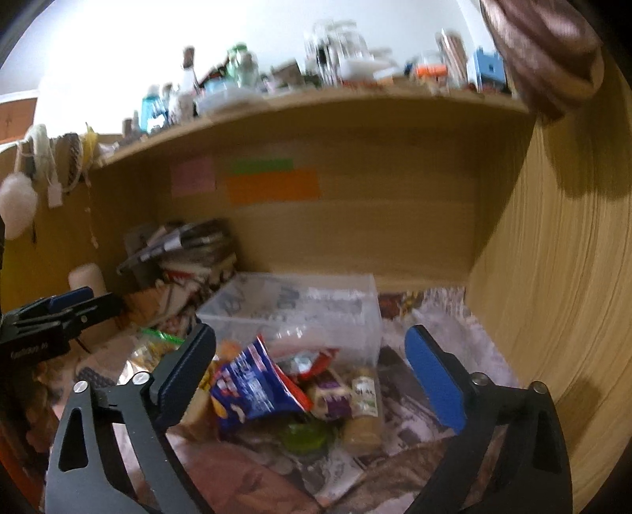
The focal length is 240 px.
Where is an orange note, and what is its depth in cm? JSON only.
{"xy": [299, 184], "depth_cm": 46.2}
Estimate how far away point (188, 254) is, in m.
0.45
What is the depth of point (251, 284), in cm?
46.3
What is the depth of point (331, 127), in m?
0.36
